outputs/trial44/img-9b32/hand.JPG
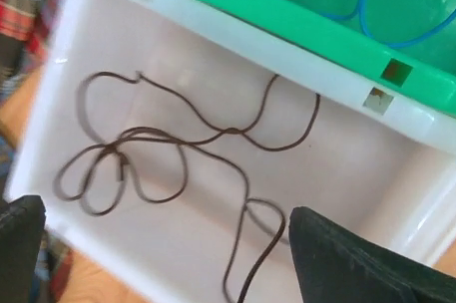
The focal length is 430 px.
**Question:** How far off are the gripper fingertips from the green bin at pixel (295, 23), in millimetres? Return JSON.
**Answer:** {"value_mm": 75}

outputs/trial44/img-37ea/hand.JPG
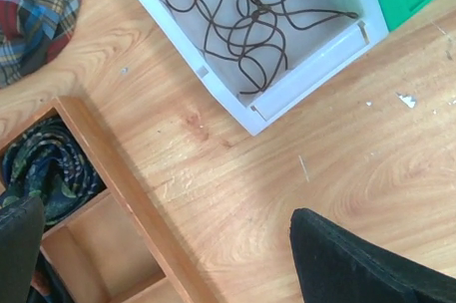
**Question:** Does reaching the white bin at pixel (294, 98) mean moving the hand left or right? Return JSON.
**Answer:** {"value": "right"}

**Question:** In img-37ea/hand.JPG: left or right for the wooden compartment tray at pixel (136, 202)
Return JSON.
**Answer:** {"value": "left"}

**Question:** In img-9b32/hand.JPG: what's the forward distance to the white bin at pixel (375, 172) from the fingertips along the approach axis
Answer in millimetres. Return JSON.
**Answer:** {"value_mm": 49}

